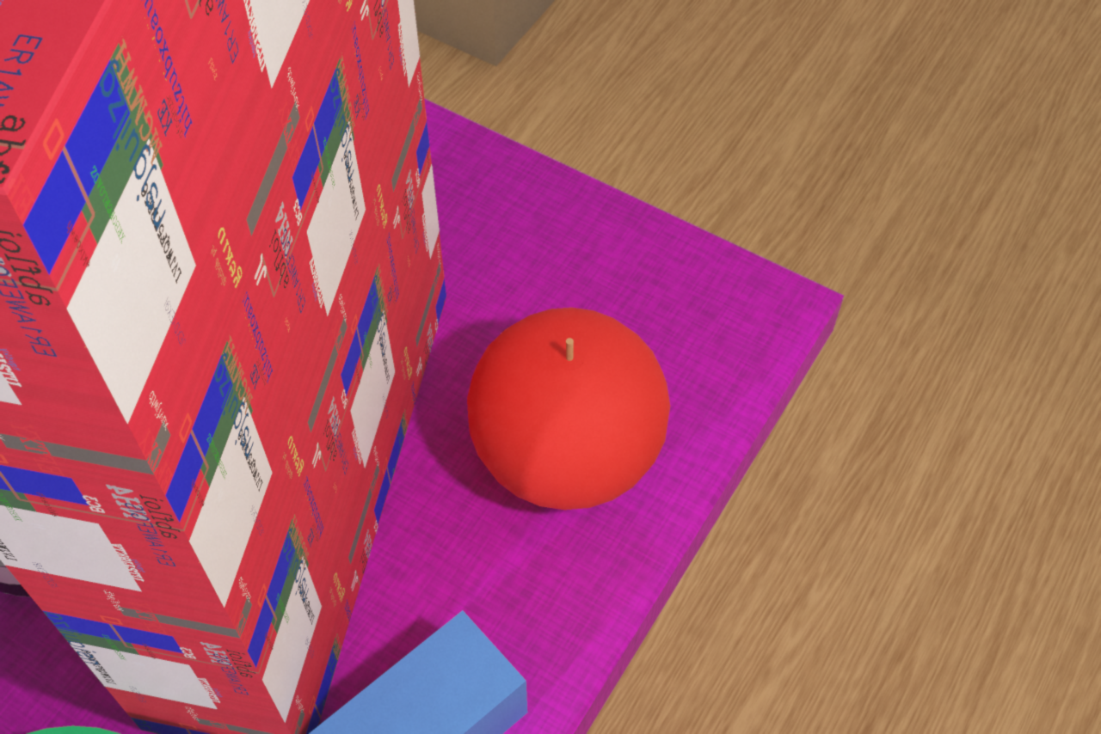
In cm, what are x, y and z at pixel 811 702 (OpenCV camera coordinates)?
(26.5, 34.1, 137.1)

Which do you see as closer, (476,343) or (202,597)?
(202,597)

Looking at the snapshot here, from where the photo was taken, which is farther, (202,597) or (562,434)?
(562,434)

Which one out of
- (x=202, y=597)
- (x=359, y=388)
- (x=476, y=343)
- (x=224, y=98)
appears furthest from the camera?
(x=476, y=343)

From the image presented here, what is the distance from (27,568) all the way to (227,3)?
158 mm

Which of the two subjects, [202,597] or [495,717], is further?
[495,717]

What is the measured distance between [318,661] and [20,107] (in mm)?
271

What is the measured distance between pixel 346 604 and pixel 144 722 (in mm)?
76

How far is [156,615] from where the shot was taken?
0.354 meters

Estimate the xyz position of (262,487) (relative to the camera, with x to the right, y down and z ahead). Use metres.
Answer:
(-0.075, 0.032, 0.353)

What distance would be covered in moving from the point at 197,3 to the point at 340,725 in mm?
250

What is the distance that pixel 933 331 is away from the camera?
5.302ft

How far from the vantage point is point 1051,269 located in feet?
5.465

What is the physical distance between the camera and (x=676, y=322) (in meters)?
0.551

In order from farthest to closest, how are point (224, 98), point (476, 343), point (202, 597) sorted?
point (476, 343)
point (202, 597)
point (224, 98)

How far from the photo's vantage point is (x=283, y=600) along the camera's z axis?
39.1cm

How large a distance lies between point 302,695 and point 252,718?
1.8 cm

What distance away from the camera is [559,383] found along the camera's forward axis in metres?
0.457

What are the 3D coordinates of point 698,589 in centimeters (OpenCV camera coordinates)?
(15.7, 23.7, 143.7)

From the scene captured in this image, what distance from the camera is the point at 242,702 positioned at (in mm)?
406

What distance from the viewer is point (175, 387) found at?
0.282 m

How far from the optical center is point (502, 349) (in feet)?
1.548

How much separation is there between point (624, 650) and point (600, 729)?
91.8cm
